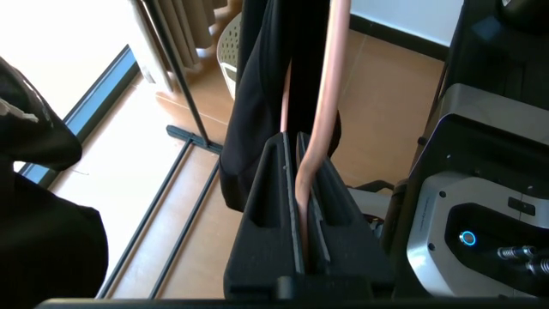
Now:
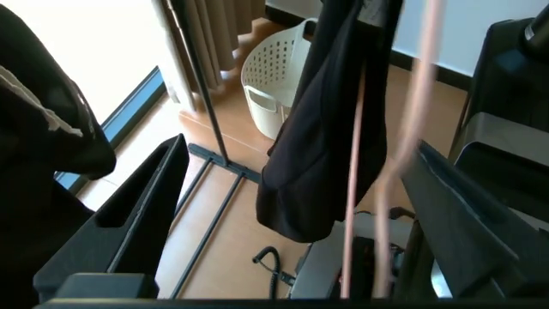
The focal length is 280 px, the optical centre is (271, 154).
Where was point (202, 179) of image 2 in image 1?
[182, 162]
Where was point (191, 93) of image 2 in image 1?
[166, 72]
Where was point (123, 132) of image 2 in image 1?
[96, 116]
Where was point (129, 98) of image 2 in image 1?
[100, 79]
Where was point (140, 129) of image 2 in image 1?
[114, 112]
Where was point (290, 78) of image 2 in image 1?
hidden
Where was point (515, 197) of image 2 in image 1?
[488, 168]
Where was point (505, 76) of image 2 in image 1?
[482, 45]
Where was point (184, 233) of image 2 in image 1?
[167, 216]
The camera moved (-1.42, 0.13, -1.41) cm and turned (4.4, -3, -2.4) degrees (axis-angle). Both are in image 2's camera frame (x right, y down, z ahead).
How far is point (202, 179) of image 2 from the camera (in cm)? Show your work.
Same point in image 1: (182, 162)
Lens distortion: small
With the camera's turn undone = (182, 162) rotated by (-4.4, 3, 2.4) degrees = (197, 180)
Shift in x = 197 - 202 = -5 px, too small to triangulate
Depth by eye ~ 120.0 cm
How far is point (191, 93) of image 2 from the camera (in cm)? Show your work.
Same point in image 1: (166, 72)
Lens distortion: small
With the camera's turn undone = (166, 72) rotated by (-4.4, 3, 2.4) degrees = (187, 92)
Shift in x = 187 - 191 = -4 px, too small to triangulate
Depth by eye ~ 130.6 cm
